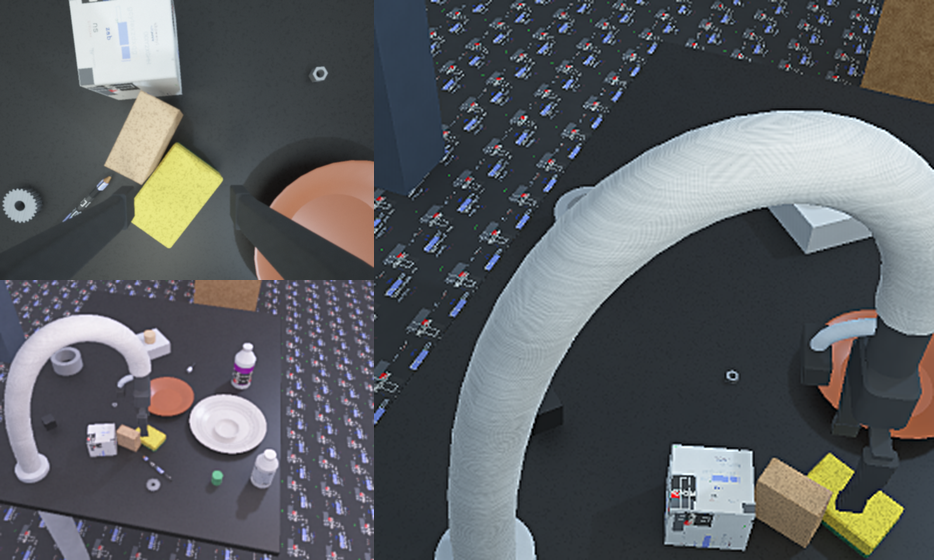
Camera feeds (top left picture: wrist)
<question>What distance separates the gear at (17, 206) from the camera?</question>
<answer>~19.7 cm</answer>
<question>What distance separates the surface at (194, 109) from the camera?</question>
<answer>~18.9 cm</answer>
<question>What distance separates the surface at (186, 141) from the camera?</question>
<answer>~19.2 cm</answer>
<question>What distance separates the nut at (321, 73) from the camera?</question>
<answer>~18.0 cm</answer>
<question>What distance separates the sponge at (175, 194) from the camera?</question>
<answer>~17.0 cm</answer>
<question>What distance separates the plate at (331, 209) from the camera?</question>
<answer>~19.0 cm</answer>
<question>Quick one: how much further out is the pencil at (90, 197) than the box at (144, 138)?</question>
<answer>~6.1 cm</answer>
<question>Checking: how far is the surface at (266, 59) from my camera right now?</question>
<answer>~18.3 cm</answer>
